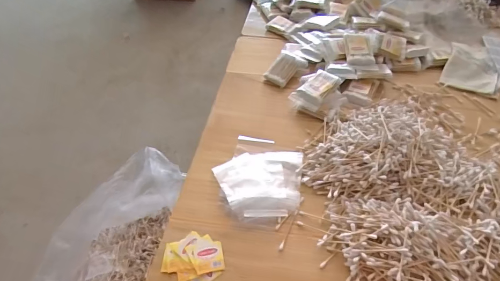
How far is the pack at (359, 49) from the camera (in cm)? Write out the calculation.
Edges: (359, 33), (359, 65)
Physical size ~ 6.6 cm
Size in the image = 65 - 33 = 32 px
Focal length ~ 340 px
Distance from the camera = focal length * physical size / size in the image = 340 * 6.6 / 32 = 70.1 cm
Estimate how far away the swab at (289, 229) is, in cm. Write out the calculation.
Edges: (296, 211), (279, 251)
Physical size ~ 6.4 cm
Size in the image = sqrt((296 - 279)**2 + (251 - 211)**2) = 43 px
Distance from the camera = focal length * physical size / size in the image = 340 * 6.4 / 43 = 50.6 cm
